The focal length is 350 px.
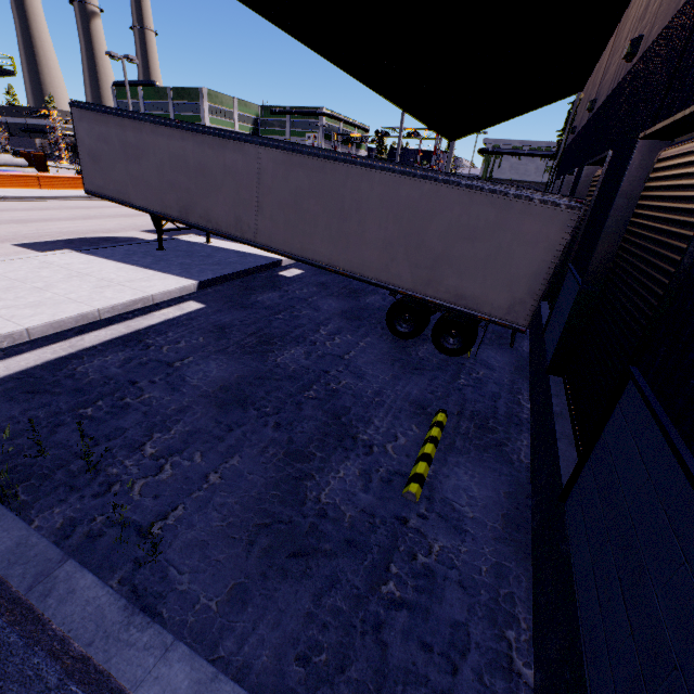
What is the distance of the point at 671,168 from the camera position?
378 centimetres

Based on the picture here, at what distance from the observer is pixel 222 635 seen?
3154 millimetres

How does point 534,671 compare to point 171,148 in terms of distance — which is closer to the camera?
point 534,671

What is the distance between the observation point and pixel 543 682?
9.02 feet

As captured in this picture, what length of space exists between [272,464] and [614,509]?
12.8 ft

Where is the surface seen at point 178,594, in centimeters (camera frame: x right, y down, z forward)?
(-164, 242, 338)

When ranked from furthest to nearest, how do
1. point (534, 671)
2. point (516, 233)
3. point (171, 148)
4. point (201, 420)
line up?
point (171, 148) → point (516, 233) → point (201, 420) → point (534, 671)

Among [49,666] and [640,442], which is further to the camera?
[640,442]

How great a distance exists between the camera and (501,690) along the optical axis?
312 centimetres

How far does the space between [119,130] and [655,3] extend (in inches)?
524

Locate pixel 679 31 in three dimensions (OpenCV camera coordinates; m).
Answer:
(4.01, -3.80, 4.18)

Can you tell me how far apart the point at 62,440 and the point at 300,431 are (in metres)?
3.28

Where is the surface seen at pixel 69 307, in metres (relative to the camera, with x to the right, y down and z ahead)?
(-5.70, -0.81, 7.14)

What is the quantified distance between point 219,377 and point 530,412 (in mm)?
5889

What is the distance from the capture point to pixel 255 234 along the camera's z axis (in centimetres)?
1003

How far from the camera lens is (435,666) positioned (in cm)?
320

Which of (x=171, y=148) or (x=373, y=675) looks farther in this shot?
(x=171, y=148)

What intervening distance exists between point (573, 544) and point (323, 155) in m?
8.64

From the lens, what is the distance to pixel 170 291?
871cm

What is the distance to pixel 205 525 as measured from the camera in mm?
4031

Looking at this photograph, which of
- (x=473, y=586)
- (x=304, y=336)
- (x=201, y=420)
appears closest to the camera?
(x=473, y=586)

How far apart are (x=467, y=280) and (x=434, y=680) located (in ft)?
22.8

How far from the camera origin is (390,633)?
337 centimetres
